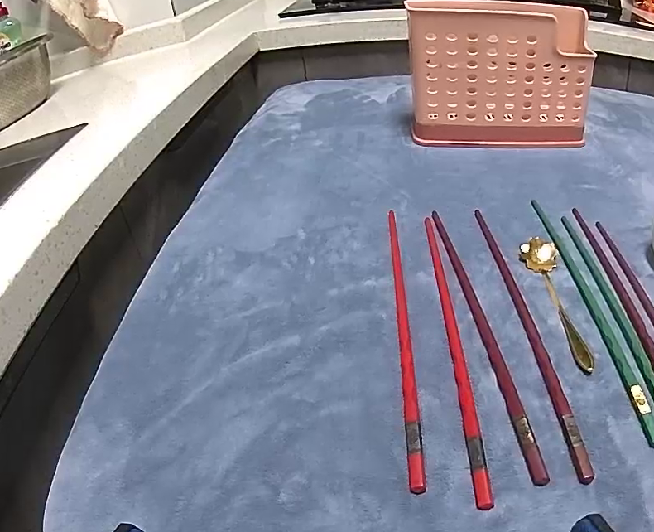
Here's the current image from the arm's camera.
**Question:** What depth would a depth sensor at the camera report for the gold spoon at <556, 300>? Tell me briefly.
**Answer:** 32.0 centimeters or so.

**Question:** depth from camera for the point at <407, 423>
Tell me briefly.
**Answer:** 26.1 centimeters.

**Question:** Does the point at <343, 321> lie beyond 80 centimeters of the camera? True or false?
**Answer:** False

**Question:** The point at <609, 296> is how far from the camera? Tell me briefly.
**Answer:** 31.4 centimeters.

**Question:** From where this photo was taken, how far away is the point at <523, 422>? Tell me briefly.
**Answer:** I'd say 24.9 centimeters.

